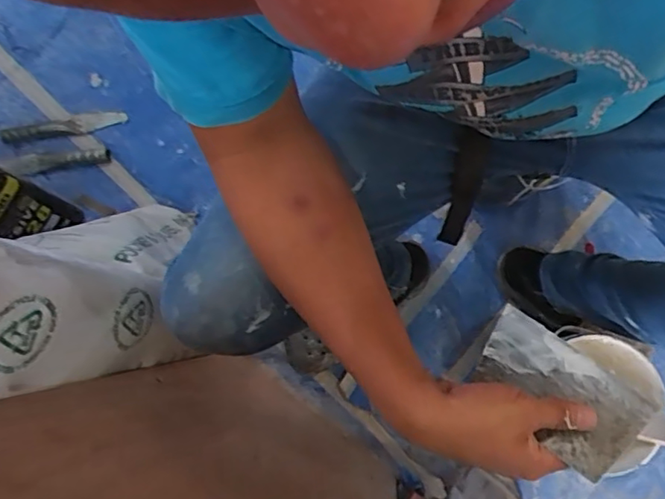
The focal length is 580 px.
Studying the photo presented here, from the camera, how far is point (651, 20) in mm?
271

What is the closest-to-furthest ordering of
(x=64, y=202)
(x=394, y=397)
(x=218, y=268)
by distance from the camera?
(x=394, y=397)
(x=218, y=268)
(x=64, y=202)

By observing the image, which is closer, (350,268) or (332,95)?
(350,268)

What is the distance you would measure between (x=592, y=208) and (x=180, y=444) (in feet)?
2.46

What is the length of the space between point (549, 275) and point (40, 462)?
0.66 metres

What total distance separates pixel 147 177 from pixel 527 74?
30.21 inches

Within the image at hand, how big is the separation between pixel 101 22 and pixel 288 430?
782mm

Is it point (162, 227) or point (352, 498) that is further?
point (162, 227)

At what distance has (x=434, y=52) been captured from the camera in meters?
0.38

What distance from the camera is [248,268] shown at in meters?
0.48

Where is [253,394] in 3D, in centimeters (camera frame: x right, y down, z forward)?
(-10.4, 19.6, 80.2)

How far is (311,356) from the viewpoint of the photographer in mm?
900

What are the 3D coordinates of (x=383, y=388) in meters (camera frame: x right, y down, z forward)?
(0.037, 0.098, 0.410)

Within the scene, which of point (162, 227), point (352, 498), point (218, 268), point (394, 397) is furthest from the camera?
point (162, 227)

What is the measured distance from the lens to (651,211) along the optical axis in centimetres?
53.7

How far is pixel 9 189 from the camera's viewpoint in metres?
0.84

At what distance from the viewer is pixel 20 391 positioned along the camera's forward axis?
0.46m

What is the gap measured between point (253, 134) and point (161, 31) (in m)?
0.10

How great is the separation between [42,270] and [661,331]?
0.62 m

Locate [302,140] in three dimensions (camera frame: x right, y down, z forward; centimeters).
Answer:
(-2.2, -8.1, 43.2)

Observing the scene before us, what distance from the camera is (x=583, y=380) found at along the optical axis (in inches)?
18.36

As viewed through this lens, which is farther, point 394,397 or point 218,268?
point 218,268

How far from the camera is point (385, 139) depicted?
0.50 meters
